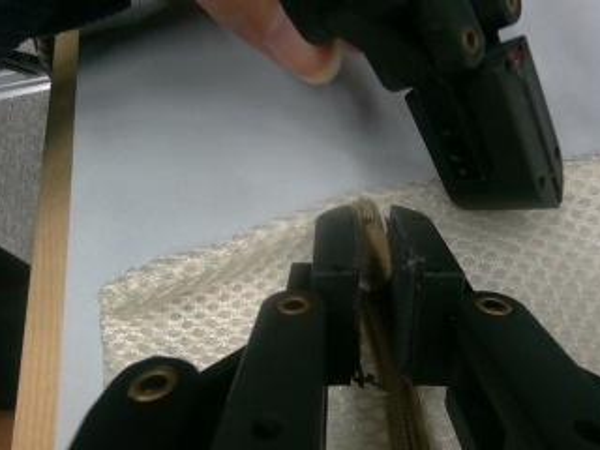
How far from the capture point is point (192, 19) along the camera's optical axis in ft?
0.564

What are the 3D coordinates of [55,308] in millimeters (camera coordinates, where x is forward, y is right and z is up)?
(147, -84, -29)

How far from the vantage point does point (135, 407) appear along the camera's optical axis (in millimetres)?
52

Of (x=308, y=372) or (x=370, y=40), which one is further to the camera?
(x=370, y=40)

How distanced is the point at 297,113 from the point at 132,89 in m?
0.067

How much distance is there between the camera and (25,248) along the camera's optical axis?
86.6 cm

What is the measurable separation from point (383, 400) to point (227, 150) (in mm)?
94

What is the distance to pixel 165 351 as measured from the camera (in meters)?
0.110

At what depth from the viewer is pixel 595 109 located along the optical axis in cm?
12.2

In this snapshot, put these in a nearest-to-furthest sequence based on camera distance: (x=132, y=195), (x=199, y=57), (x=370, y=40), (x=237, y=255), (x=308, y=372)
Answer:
(x=308, y=372)
(x=370, y=40)
(x=237, y=255)
(x=132, y=195)
(x=199, y=57)

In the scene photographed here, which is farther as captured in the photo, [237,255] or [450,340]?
[237,255]

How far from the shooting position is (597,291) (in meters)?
0.099

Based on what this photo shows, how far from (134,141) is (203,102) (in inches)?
1.12

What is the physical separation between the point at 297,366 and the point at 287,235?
0.065m

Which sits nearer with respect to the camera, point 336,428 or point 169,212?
point 336,428

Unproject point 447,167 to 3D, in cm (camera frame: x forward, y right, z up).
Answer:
(9.3, 3.4, 1.3)

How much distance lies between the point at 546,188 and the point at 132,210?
12.0 cm

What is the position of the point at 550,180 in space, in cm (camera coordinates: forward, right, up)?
(8.7, 5.6, 1.0)

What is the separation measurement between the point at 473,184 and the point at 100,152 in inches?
4.98

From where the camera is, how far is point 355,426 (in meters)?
0.086

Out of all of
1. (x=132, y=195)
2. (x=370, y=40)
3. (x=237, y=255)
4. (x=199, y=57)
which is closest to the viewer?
(x=370, y=40)

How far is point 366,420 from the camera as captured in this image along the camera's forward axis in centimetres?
8.2

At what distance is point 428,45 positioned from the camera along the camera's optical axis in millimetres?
73
